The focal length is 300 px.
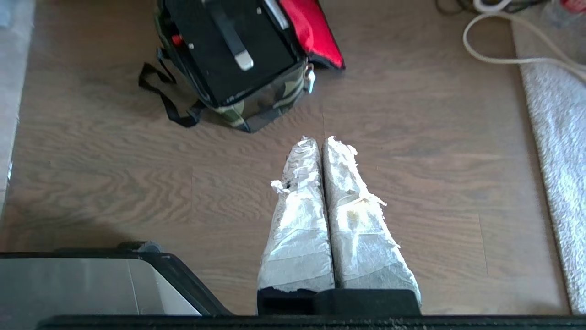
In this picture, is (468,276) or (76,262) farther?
(468,276)

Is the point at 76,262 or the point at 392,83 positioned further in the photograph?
the point at 392,83

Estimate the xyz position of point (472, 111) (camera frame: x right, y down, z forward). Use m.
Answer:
(0.402, -0.126, 0.658)

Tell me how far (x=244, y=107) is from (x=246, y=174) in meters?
0.159

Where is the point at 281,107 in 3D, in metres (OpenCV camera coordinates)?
(-0.027, -0.131, 0.651)

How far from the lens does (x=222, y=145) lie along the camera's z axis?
2.211 feet

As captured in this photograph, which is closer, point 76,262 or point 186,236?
point 76,262

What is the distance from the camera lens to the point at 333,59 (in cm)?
62.6

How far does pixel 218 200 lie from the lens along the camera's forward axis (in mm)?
650

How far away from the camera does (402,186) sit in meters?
0.634

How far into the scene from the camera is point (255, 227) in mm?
635

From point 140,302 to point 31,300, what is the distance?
5.76 inches

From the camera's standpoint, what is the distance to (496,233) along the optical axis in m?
0.608

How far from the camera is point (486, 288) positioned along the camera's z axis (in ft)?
1.937

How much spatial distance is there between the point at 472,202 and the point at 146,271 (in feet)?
2.037

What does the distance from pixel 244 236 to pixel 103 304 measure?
0.951 feet

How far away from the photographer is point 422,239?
61.2cm

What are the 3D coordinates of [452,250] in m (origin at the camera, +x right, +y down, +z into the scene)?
(0.327, 0.172, 0.605)

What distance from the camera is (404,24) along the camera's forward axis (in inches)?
27.94

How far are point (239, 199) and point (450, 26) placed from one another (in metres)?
0.645

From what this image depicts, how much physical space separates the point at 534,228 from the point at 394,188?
29.6 centimetres
